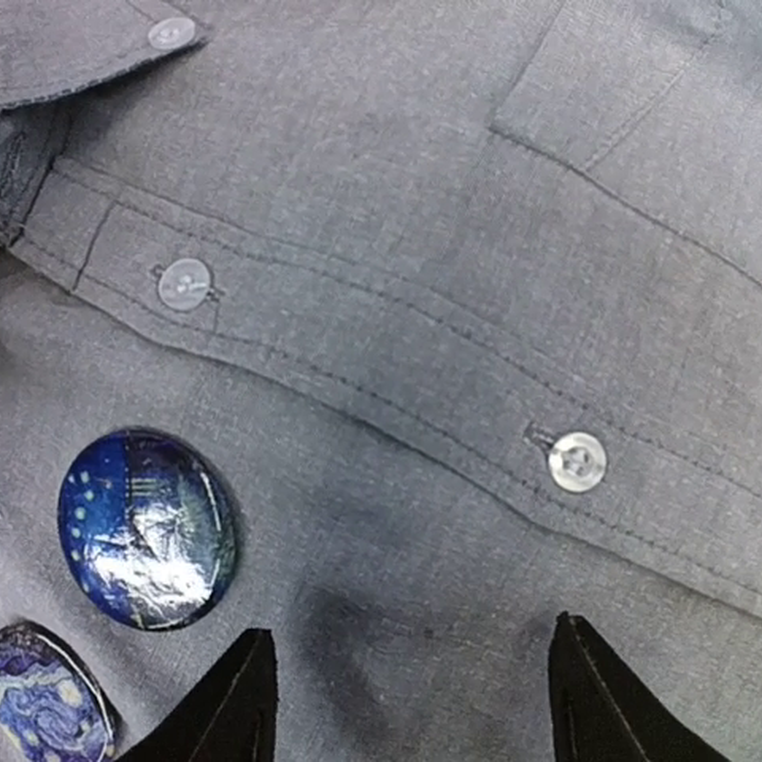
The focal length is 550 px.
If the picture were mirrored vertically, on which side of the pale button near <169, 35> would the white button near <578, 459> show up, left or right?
right
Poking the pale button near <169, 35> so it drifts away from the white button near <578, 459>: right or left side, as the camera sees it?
right
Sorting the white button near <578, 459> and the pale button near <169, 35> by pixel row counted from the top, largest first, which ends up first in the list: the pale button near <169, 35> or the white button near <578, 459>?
the white button
